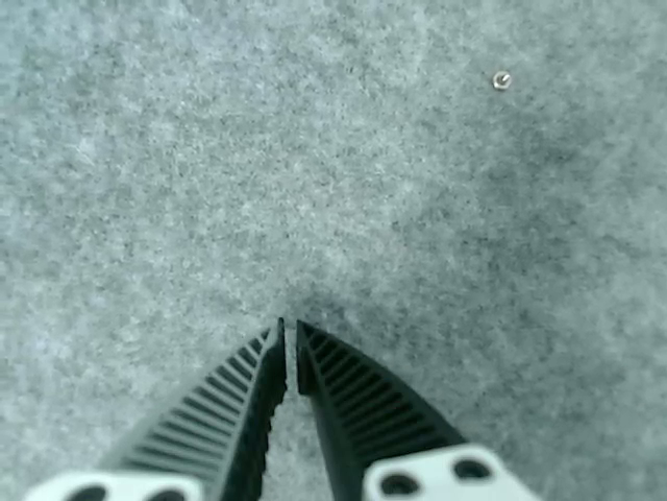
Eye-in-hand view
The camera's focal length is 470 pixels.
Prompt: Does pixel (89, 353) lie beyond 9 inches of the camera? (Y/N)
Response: N

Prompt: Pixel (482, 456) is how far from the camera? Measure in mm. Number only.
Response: 76

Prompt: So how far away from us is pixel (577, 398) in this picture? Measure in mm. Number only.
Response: 144

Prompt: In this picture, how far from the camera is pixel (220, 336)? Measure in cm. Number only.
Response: 13.7

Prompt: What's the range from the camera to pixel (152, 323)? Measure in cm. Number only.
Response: 13.5

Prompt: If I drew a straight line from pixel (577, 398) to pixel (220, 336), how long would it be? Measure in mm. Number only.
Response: 110

